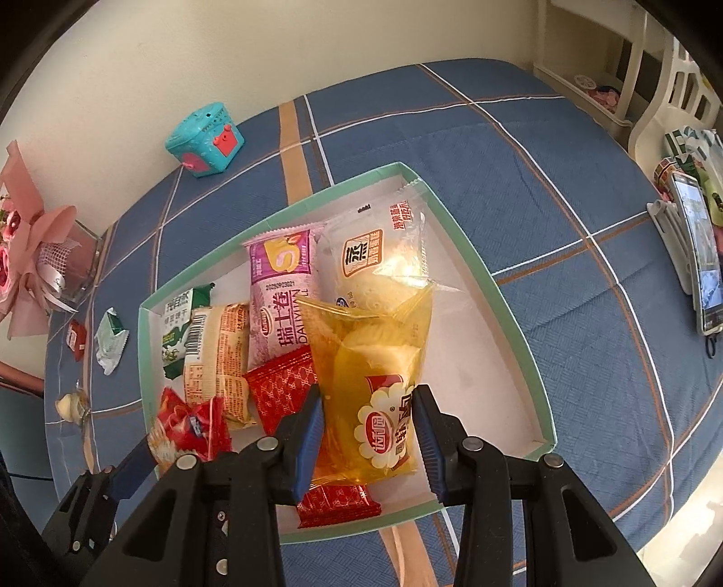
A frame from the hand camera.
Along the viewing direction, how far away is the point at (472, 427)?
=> 6.0 inches
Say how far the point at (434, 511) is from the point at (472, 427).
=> 2.3 inches
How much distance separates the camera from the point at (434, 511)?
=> 4.8 inches
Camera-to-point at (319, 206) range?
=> 8.3 inches
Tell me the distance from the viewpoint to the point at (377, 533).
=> 5.6 inches
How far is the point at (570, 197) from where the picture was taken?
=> 7.3 inches
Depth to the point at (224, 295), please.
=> 8.8 inches
